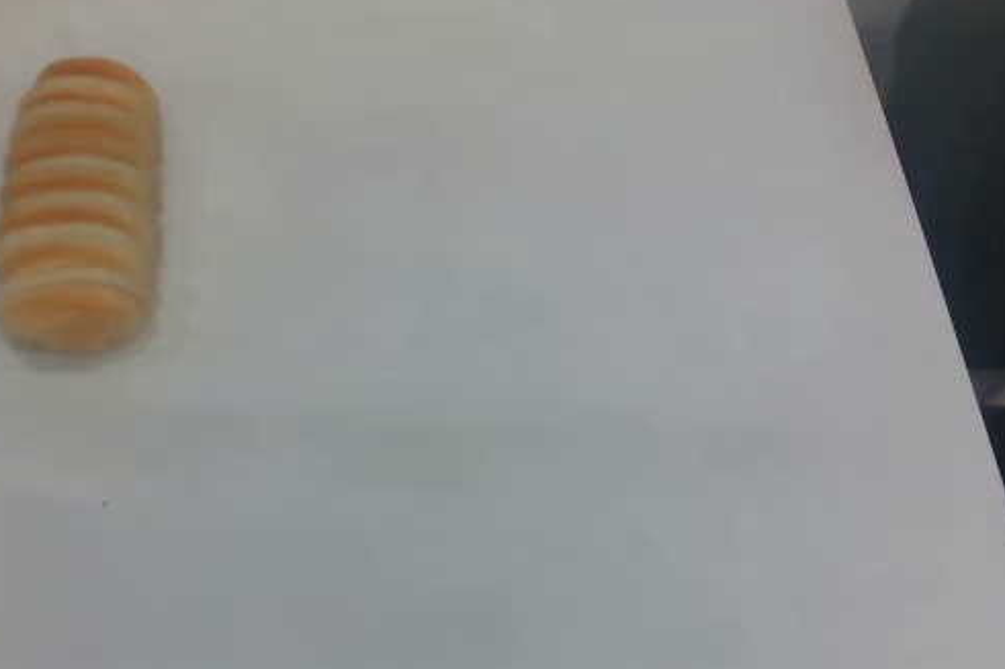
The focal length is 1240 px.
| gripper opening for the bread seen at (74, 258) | 6.3 cm. |
